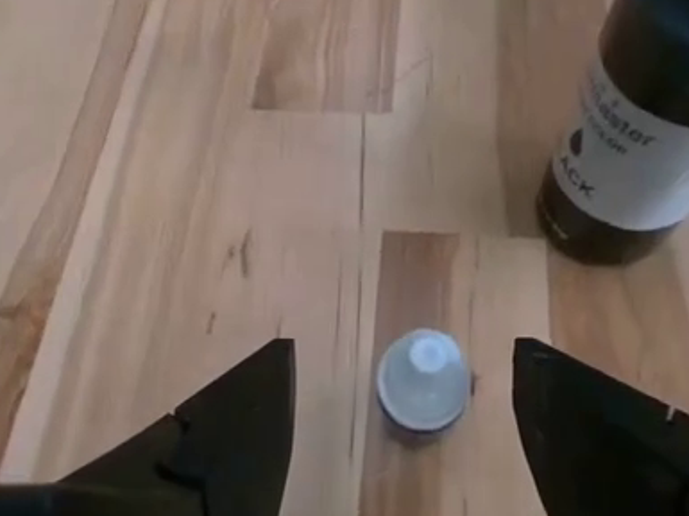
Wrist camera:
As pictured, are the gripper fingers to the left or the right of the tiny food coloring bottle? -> left
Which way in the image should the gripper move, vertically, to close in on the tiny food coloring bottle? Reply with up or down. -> up
